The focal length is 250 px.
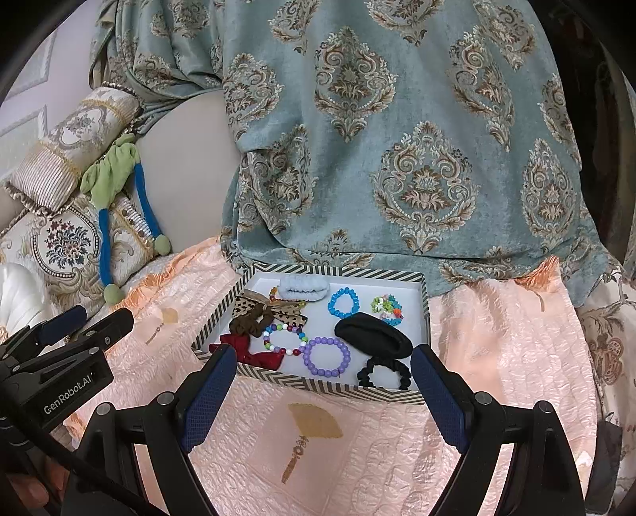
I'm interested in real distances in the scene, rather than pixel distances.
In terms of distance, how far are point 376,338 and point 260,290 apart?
0.834 ft

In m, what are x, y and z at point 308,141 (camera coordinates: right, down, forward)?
(-0.026, -0.305, 0.470)

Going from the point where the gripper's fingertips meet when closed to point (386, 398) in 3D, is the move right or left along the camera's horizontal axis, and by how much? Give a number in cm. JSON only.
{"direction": "right", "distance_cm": 7.6}

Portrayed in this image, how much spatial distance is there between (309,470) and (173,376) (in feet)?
0.81

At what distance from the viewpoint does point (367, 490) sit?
17.5 cm

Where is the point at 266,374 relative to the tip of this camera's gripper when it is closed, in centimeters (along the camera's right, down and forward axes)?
(-6.9, 8.1, 16.0)

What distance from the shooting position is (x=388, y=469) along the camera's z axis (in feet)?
0.63

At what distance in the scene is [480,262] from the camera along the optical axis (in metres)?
0.42

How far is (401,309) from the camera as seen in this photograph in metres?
0.39

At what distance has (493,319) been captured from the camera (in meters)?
0.33

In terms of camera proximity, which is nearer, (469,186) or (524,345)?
(524,345)

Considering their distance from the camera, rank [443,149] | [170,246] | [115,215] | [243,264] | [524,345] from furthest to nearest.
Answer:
[170,246], [115,215], [243,264], [443,149], [524,345]

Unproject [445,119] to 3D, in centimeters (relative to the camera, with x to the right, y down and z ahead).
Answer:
(24.3, -31.6, 35.2)

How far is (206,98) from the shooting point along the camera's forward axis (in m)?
0.52

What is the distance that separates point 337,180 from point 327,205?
0.06 metres

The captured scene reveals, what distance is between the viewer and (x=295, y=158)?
506mm

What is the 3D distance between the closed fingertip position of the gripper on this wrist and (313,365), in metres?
0.21

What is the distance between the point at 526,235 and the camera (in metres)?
0.37

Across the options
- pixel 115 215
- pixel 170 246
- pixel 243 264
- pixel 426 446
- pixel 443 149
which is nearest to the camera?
pixel 426 446

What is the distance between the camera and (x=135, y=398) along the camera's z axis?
259 mm

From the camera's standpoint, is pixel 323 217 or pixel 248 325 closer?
pixel 248 325

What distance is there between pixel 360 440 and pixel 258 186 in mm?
494

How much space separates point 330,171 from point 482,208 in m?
0.31

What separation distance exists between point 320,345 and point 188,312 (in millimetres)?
292

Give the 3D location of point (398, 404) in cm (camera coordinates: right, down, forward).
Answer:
(9.4, 14.8, 25.8)

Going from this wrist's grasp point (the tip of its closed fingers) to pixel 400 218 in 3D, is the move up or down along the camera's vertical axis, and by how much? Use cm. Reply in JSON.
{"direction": "up", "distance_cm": 16.0}

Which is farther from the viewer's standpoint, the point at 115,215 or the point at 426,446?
the point at 115,215
